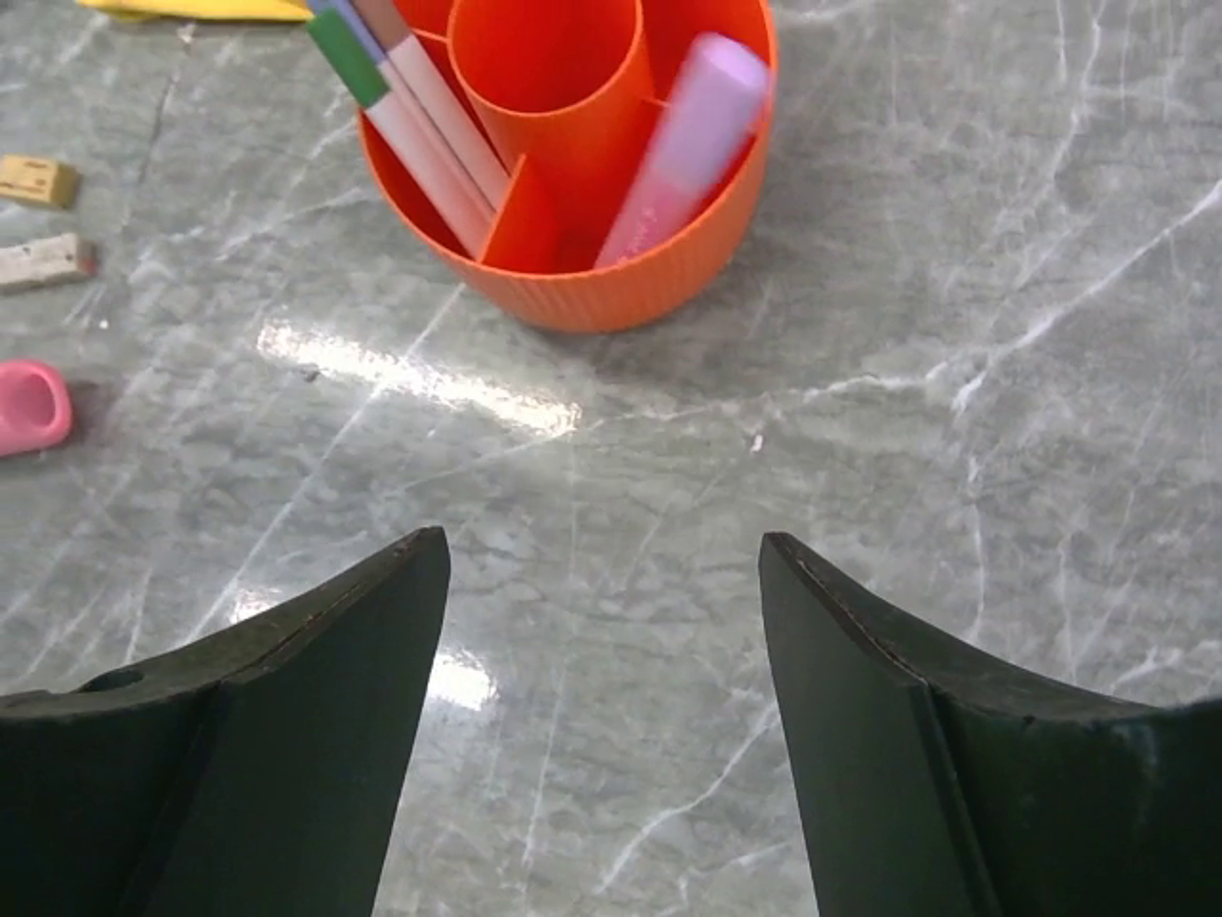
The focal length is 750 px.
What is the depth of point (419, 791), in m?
0.329
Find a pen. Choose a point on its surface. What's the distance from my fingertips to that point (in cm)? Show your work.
Where the fingertips would meet: pixel (598, 548), depth ~ 14.9 cm
Pen: pixel (405, 128), depth ~ 26.1 cm
Ahead = object depth - fingertip depth = 26.1 - 14.9 = 11.2 cm
Right of the fingertips ~ -7.2 cm
Down from the fingertips ~ -13.3 cm
Total distance = sqrt(ahead**2 + right**2 + down**2) = sqrt(11.2**2 + (-7.2)**2 + (-13.3)**2) = 18.8 cm
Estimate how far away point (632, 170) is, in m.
0.272
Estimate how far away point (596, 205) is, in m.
0.287
